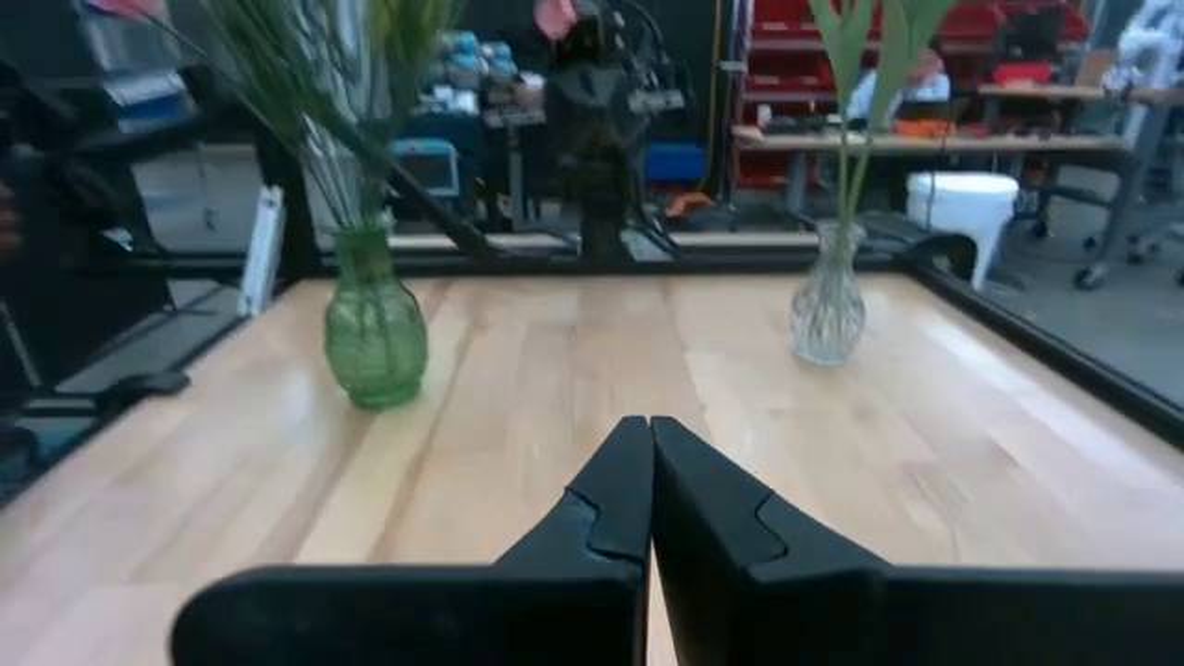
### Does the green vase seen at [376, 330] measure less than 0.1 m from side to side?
yes

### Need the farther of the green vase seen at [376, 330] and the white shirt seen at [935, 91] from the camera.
the white shirt

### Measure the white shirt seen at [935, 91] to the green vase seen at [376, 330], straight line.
3583 mm

